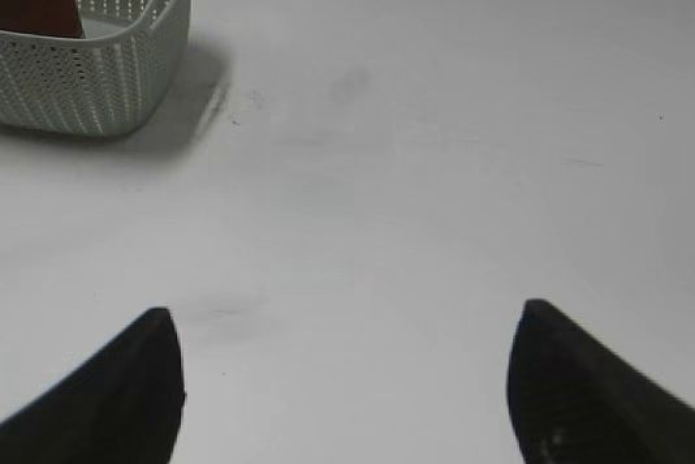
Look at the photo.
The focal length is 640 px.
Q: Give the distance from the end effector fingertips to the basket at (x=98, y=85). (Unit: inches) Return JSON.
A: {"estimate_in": 12.6}
